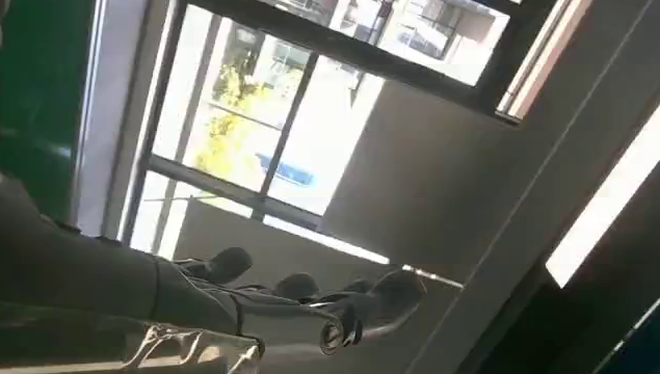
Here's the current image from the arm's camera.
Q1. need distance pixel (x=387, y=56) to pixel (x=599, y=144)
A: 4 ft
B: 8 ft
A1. A

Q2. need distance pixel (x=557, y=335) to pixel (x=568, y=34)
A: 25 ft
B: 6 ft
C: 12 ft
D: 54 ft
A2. B

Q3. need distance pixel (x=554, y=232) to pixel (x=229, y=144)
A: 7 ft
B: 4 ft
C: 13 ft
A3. A

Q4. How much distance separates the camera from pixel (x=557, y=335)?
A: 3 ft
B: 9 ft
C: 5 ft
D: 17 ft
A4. B

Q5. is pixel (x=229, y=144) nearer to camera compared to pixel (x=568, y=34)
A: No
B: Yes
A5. A

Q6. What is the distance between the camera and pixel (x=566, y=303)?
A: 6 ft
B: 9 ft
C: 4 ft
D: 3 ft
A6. B

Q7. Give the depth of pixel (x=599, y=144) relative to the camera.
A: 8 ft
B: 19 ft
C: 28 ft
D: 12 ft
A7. A

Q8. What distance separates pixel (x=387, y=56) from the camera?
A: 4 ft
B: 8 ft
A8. B

